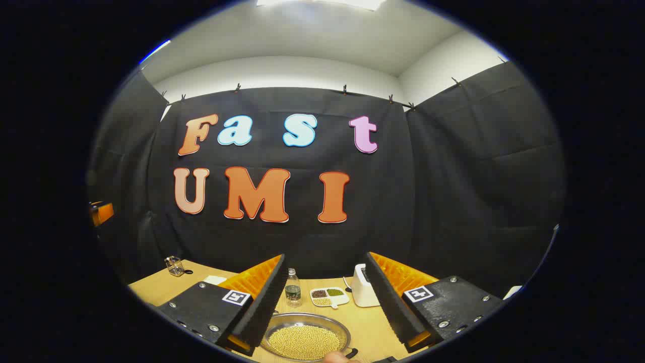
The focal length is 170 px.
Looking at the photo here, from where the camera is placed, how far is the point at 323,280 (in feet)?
2.262

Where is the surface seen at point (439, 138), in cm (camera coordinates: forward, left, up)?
(85.0, -79.7, 36.8)

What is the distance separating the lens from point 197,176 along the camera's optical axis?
2.357ft

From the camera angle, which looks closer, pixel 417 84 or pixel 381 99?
pixel 381 99

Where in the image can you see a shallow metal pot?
(306, 340)

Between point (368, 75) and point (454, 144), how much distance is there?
1655 millimetres

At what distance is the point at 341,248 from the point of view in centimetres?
84.0

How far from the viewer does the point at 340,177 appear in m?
0.881

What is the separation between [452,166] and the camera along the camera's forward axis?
2.446 feet

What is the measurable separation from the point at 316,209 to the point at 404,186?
24.39 inches

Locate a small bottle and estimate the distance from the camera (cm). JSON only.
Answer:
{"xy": [293, 288], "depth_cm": 44.7}

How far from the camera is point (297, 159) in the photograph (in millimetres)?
847

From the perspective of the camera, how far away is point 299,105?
2.971ft

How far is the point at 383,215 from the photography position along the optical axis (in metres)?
0.920

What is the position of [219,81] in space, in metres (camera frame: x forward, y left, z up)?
(1.066, 1.084, 1.232)

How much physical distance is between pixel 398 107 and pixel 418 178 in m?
0.701

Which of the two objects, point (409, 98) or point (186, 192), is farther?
point (409, 98)

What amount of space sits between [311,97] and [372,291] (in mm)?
1228

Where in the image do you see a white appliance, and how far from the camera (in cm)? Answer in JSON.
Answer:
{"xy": [364, 292], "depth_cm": 43.9}

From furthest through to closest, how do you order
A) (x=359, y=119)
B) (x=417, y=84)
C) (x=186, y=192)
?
(x=417, y=84) → (x=359, y=119) → (x=186, y=192)
